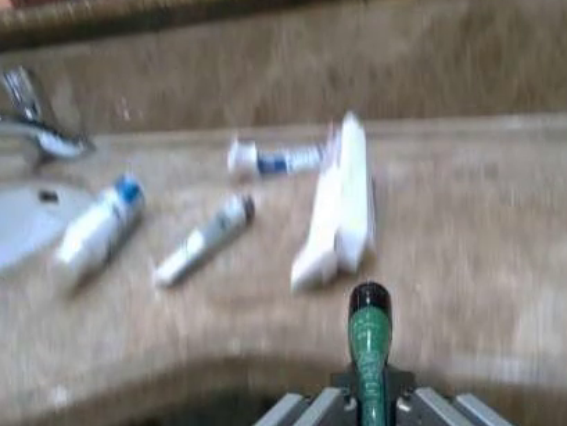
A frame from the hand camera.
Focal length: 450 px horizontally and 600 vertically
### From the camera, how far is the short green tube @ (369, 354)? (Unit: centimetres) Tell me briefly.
21.4 cm.

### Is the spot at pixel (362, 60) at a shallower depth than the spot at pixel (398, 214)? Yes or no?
No.

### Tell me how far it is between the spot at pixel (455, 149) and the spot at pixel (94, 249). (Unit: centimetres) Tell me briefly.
Around 40.2 cm.

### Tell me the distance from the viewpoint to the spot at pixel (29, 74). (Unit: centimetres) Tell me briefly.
Somewhere near 79.5 cm.

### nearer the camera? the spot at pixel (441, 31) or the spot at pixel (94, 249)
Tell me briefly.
It looks like the spot at pixel (94, 249) is nearer.

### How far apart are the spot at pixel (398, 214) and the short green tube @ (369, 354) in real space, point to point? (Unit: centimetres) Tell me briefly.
It comes to 23.9 cm.

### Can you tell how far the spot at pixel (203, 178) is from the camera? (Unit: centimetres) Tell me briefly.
The depth is 62.1 cm.

